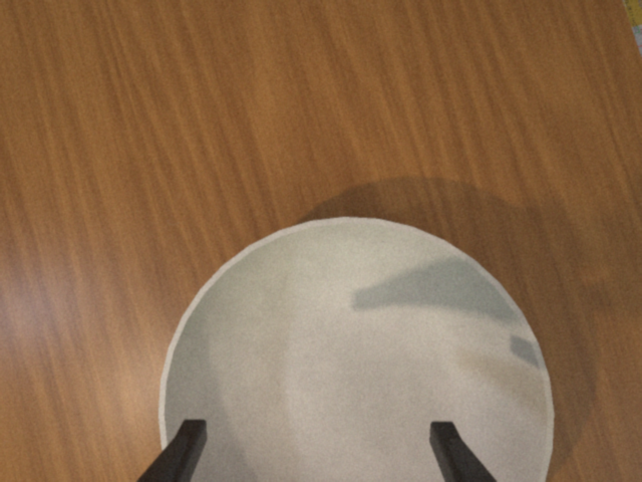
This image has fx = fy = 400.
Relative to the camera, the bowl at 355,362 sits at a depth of 23.9 centimeters.
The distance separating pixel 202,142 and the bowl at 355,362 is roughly 16.4 centimeters.
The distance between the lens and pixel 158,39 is 25.6 centimeters.
